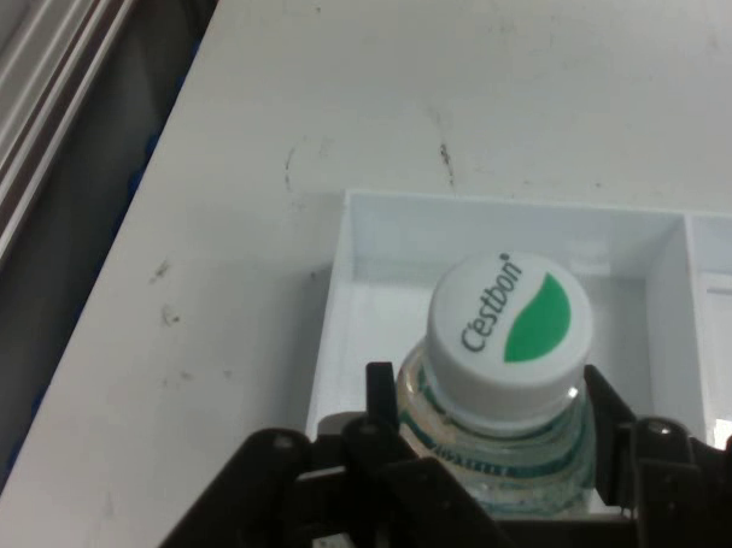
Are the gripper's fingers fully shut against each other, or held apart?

Held apart, around a bottle

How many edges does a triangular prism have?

Nine edges

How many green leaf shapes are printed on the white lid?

Just one

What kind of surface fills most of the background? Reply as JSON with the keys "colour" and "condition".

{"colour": "white", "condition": "scuffed, with a few dark marks"}

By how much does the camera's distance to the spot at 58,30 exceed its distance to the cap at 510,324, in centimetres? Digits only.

54.4

